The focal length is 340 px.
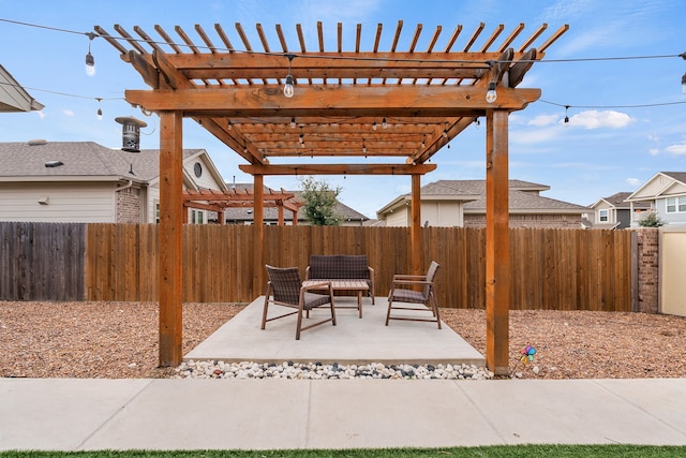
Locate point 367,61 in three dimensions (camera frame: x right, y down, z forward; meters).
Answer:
(0.26, -1.80, 3.71)

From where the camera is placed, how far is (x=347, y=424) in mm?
2572

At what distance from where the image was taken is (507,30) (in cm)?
352

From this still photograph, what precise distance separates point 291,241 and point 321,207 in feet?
27.5

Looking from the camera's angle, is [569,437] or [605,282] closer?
[569,437]

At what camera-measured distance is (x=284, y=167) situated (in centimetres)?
725

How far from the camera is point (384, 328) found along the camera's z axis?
4.83 m

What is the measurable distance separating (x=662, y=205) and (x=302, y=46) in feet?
91.3

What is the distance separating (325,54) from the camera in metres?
3.67

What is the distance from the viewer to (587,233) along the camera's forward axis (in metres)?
6.91

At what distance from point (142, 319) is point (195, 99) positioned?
13.5 feet

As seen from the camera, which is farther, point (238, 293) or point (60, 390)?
point (238, 293)

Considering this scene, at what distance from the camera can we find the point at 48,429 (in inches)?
98.4

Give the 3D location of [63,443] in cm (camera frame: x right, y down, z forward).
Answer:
(-188, 144, 232)

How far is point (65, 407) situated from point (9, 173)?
391 inches

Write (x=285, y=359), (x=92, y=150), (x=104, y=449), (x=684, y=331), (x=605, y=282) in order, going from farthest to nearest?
1. (x=92, y=150)
2. (x=605, y=282)
3. (x=684, y=331)
4. (x=285, y=359)
5. (x=104, y=449)

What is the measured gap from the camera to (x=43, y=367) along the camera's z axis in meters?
3.76

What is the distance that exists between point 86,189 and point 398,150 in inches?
336

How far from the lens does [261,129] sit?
18.6 ft

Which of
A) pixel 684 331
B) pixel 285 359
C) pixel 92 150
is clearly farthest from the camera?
pixel 92 150

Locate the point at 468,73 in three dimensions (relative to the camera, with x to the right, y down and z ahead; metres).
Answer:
(1.40, -1.73, 3.84)

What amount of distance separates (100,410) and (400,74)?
4268 mm
